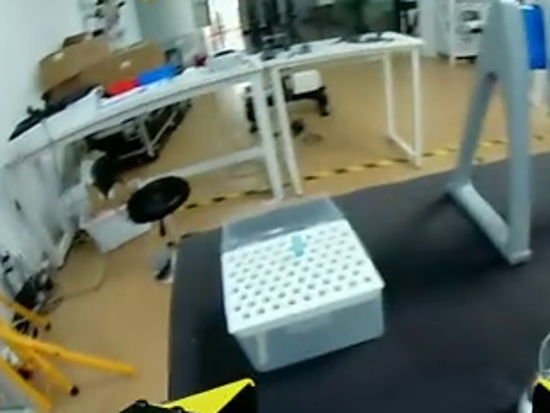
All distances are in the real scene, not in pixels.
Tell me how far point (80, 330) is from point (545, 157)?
189.3cm

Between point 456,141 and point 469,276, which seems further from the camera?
point 456,141

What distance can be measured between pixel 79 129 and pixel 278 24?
1904 mm

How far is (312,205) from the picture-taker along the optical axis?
1.543 feet

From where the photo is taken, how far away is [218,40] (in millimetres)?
5396

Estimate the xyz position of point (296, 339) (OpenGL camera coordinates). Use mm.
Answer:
(14, -108, -298)

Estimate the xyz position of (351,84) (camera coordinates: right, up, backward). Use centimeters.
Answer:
(74.0, 128.9, -378.7)

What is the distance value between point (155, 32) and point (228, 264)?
590.5 centimetres

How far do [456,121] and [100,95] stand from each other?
2.40 meters

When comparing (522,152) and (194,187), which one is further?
(194,187)

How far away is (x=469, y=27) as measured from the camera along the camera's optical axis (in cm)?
369.2

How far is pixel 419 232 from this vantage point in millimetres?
427

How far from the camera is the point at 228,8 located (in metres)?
5.20

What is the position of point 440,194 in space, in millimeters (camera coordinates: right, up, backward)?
(225, 18, -484)

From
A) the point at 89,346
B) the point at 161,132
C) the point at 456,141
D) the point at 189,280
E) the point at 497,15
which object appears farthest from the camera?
the point at 161,132

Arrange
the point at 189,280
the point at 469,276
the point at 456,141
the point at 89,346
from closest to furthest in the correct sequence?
the point at 469,276, the point at 189,280, the point at 89,346, the point at 456,141

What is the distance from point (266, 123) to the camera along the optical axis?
186.5cm

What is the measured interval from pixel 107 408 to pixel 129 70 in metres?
2.40

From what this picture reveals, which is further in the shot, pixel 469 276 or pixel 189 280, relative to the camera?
pixel 189 280

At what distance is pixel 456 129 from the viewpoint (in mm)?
2435

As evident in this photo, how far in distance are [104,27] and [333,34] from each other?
3.41 m

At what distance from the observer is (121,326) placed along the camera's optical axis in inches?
60.91

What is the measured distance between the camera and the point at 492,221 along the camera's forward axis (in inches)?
15.42
